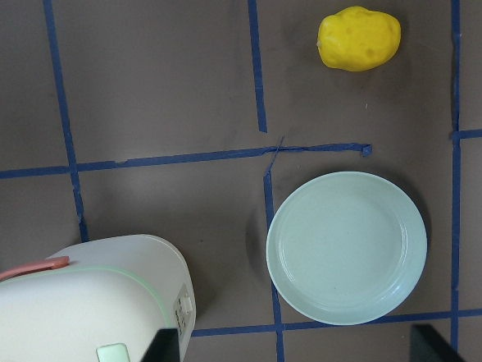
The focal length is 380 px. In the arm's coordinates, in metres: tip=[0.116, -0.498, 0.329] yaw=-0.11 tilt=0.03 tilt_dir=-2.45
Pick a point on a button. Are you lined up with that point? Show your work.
Button: at (113, 357)
Where the gripper would land: (280, 214)
Error right in the picture ≈ -0.146 m
Error up in the picture ≈ -0.095 m
Picture right, in the arm's axes = (cos(yaw), sin(yaw)) = (cos(-0.11), sin(-0.11)) = (0.994, -0.110)
Picture up, in the arm's axes = (-sin(yaw), cos(yaw)) = (0.110, 0.994)
Move = error right × picture right + error up × picture up = -0.146 × (0.994, -0.110) + (-0.095) × (0.110, 0.994) = (-0.156, -0.078) m
Goal = tip + move = (0.116, -0.498) + (-0.156, -0.078) = (-0.040, -0.576) m
Distance to move = √((-0.156)² + (-0.078)²) = 0.174 m
Lined up (within 0.02 m)? 0.174 ≥ 0.02, so no
